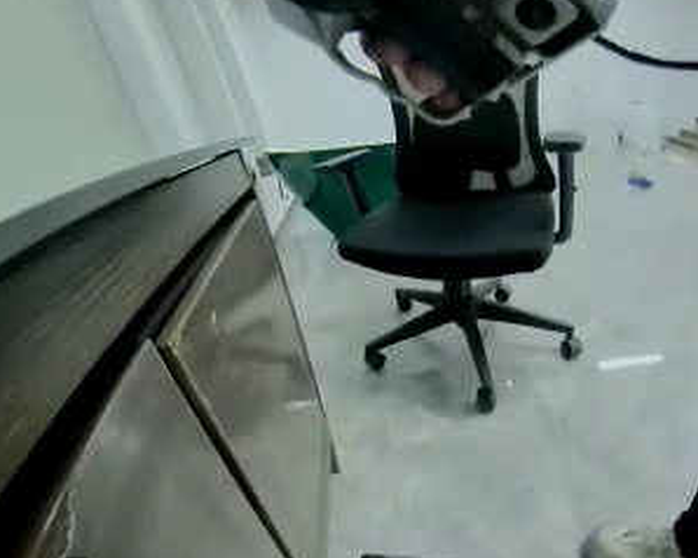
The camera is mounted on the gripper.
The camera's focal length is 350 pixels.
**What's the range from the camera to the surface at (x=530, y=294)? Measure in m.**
1.392 m

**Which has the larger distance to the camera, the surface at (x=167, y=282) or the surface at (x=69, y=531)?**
the surface at (x=167, y=282)

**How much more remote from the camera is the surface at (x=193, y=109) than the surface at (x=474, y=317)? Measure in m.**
1.081 m

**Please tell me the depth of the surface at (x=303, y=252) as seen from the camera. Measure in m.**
2.390 m

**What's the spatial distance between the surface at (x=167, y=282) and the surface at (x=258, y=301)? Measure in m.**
0.172 m

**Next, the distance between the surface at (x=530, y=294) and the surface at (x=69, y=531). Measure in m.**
1.536 m

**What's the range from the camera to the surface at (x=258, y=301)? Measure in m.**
0.395 m

